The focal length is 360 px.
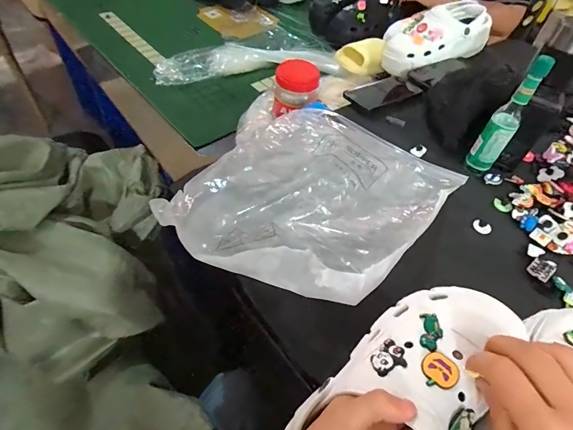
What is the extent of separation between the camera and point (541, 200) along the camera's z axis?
539mm

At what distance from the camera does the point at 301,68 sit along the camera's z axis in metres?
0.698

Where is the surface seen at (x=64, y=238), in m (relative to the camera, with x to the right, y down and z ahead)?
(-0.422, 0.044, 0.676)

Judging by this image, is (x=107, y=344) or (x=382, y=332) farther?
(x=107, y=344)

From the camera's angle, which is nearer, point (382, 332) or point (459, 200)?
point (382, 332)

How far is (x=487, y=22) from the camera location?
80.8 cm

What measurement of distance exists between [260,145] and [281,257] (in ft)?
0.608

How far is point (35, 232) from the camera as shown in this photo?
2.155 feet

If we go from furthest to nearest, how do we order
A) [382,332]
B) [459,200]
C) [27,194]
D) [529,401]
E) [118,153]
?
1. [118,153]
2. [27,194]
3. [459,200]
4. [382,332]
5. [529,401]

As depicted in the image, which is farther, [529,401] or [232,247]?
[232,247]

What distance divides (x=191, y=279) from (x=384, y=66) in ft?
2.191

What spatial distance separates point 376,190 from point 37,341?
2.211 feet

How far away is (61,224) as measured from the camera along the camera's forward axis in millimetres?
673

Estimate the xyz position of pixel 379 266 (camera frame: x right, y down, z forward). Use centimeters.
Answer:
(10.2, 5.6, 38.7)

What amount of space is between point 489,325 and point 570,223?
1.076ft

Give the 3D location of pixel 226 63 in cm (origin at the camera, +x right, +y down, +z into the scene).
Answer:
(-14.7, -37.0, 86.7)

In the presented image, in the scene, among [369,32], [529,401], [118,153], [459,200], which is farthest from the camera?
[369,32]

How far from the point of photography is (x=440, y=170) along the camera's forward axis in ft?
1.787

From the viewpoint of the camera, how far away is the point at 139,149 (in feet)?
2.556

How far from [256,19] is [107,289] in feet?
2.956

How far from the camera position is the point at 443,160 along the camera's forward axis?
2.016ft

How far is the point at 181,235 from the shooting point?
0.414 m

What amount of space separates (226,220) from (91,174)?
45.3 centimetres
